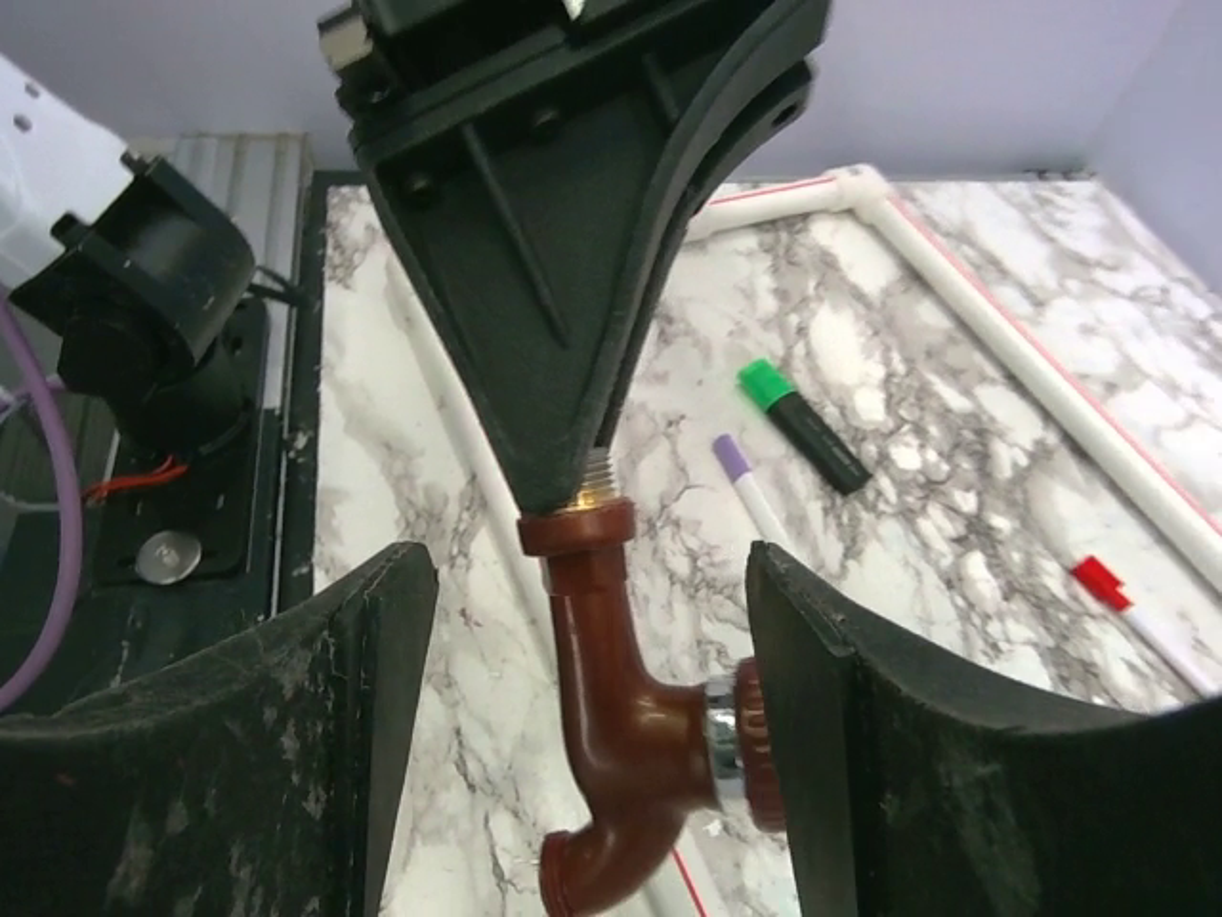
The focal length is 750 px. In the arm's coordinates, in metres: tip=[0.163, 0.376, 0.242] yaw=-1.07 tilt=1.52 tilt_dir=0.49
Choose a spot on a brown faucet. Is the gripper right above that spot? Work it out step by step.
Brown faucet: at (646, 765)
Going straight down, the gripper lands at: (580, 595)
Error right in the image ≈ 0.016 m
Error up in the image ≈ -0.031 m
Image right, in the arm's axes = (cos(yaw), sin(yaw)) = (cos(-1.07), sin(-1.07)) = (0.480, -0.877)
Image up, in the arm's axes = (-sin(yaw), cos(yaw)) = (0.877, 0.480)
Move = error right * image right + error up * image up = 0.016 * (0.480, -0.877) + (-0.031) * (0.877, 0.480) = (-0.020, -0.029) m
Goal = tip + move = (0.163, 0.376) + (-0.020, -0.029) = (0.143, 0.347) m
Distance to move = sqrt((-0.020)^2 + (-0.029)^2) = 0.035 m
Lined up (within 0.02 m)? 0.035 >= 0.02, so no
